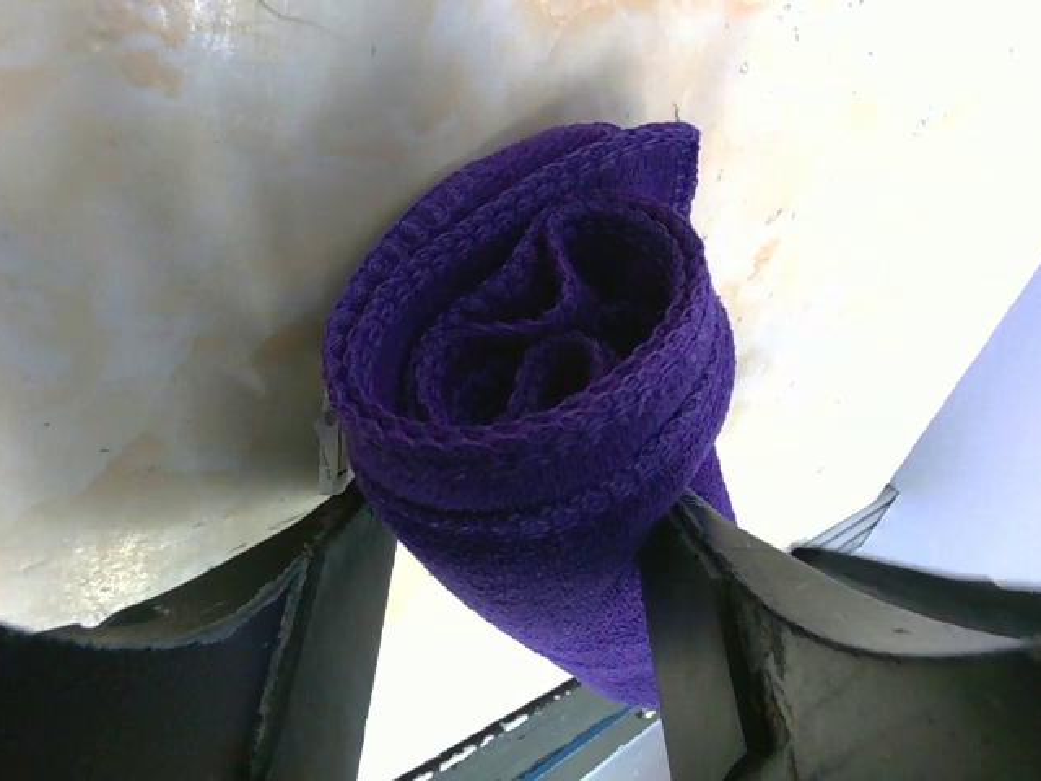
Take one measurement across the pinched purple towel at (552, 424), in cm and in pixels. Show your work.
Real span ≈ 6.2 cm
Edge pixels: (352, 459), (729, 395)
Span in pixels = sqrt((729 - 352)^2 + (459 - 395)^2) = 382 px
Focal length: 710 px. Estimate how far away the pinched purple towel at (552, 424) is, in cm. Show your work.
Depth = focal length * real span / span in pixels = 710 * 6.2 / 382 = 11.5 cm
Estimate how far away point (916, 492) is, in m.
0.731
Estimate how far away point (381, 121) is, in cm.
10.6
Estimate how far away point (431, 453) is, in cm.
10.0
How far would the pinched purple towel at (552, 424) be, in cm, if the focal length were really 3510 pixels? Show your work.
Depth = focal length * real span / span in pixels = 3510 * 6.2 / 382 = 57.0 cm
